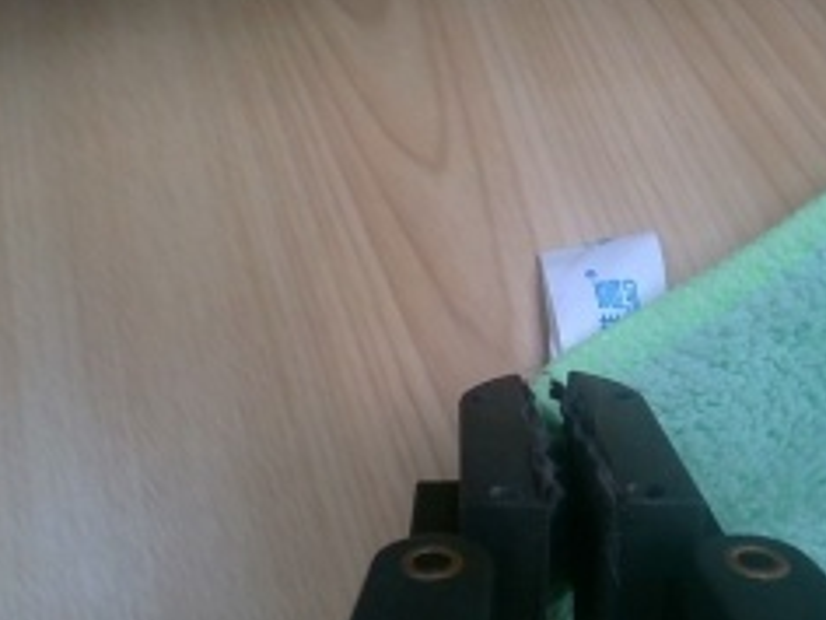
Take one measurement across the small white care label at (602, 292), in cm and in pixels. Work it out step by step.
Actual span ≈ 1.9 cm
Endpoints: (546, 302), (663, 283)
Span in pixels = √((663 - 546)² + (302 - 283)²) = 119 px
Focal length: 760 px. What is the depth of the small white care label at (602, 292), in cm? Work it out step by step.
Distance from the camera = focal length × actual span / span in pixels = 760 × 1.9 / 119 = 12.1 cm
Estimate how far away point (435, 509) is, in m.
0.08
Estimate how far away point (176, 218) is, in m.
0.14
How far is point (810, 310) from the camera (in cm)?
10.7
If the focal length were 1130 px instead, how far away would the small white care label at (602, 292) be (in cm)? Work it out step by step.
Distance from the camera = focal length × actual span / span in pixels = 1130 × 1.9 / 119 = 18.0 cm
